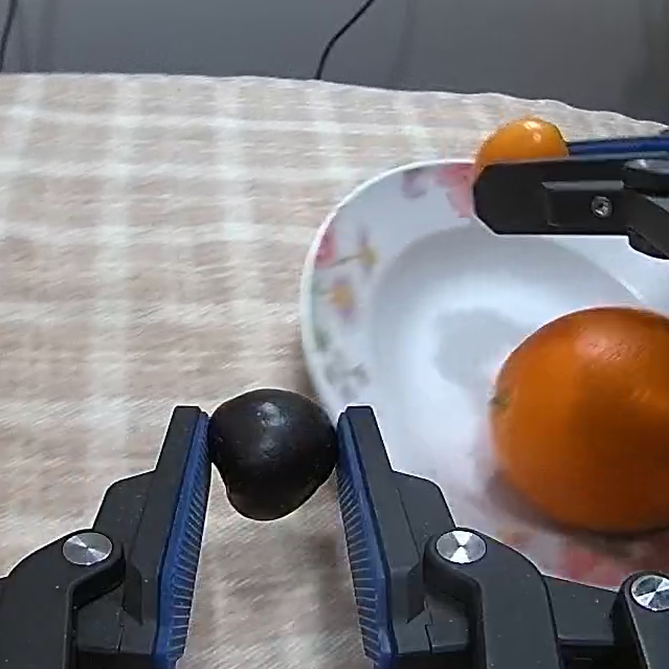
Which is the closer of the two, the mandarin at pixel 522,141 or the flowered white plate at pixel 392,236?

The mandarin is closer.

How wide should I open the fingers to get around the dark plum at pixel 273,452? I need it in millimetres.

Probably around 23 millimetres.

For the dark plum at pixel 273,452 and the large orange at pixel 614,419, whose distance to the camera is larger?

The large orange.

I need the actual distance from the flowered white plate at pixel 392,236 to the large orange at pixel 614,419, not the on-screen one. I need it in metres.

About 0.109 metres.

